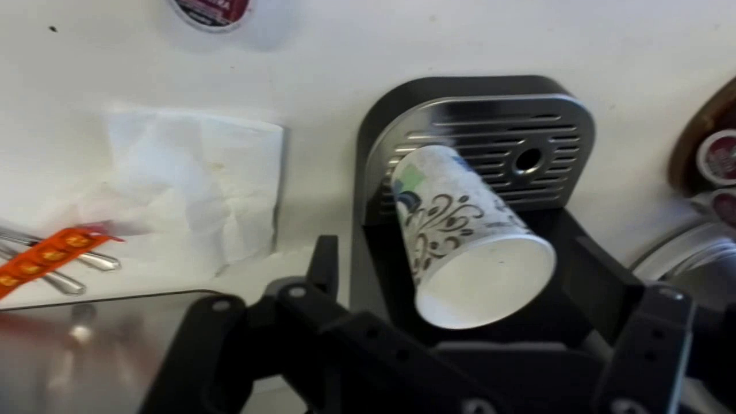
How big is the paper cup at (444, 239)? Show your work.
Real span ≈ 12.5 cm
Opposite edges: (391, 187), (516, 311)
Span in pixels = √((516 - 391)² + (311 - 187)²) = 176 px
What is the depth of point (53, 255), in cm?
34.5
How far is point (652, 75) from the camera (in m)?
0.38
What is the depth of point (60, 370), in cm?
35.6
